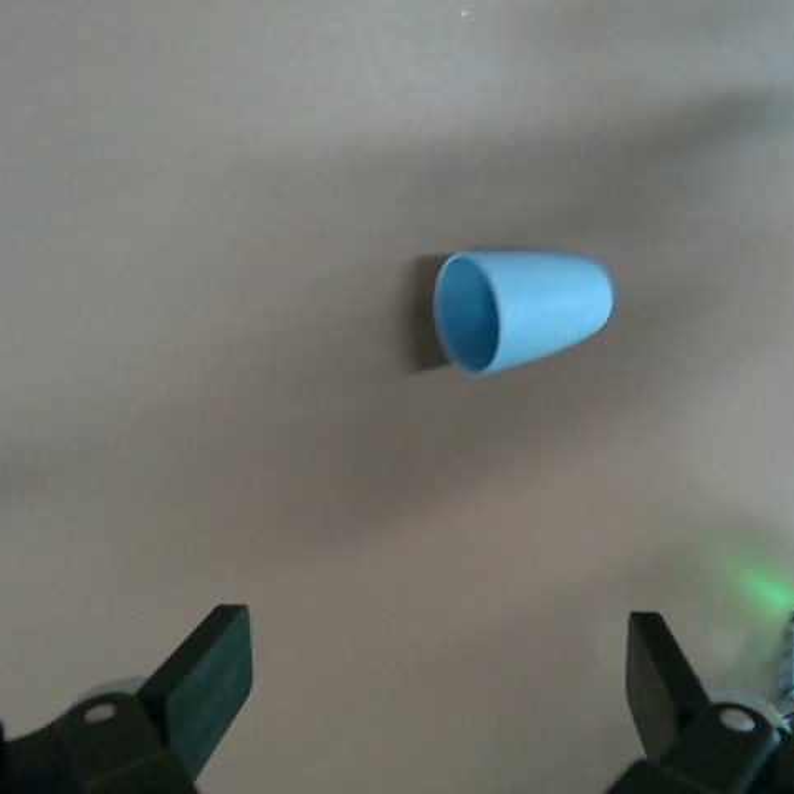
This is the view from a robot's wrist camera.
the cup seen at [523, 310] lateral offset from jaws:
4 cm to the right.
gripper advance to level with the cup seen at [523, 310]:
23 cm.
